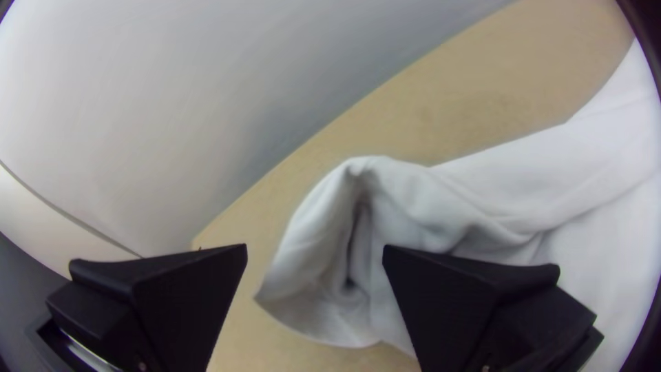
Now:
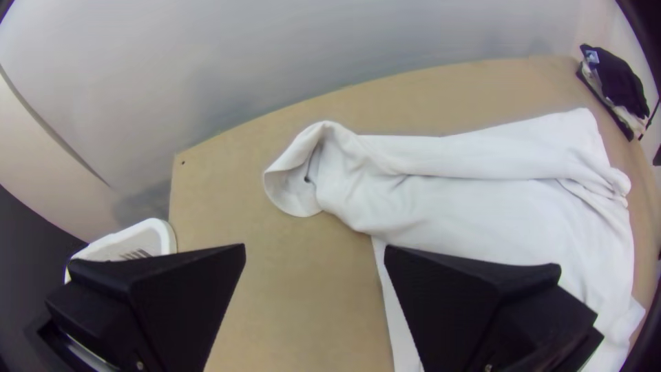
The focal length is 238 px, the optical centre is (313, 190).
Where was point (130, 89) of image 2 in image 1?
[132, 171]
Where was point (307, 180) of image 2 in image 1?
[351, 285]
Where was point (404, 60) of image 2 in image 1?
[445, 27]
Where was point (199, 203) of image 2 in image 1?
hidden
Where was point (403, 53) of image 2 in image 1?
[440, 17]
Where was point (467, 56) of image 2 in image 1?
[507, 0]
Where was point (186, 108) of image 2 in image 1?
[201, 174]
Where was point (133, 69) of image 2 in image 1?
[124, 149]
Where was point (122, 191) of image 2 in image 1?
hidden
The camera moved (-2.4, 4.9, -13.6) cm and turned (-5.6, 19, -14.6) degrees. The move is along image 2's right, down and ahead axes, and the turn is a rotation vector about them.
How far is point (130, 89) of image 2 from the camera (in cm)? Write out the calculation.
In image 1: (132, 171)
Lens distortion: too large to triangulate
Depth ≈ 34.0 cm
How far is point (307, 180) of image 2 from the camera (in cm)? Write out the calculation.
In image 1: (351, 285)
Lens distortion: too large to triangulate
Depth ≈ 25.8 cm
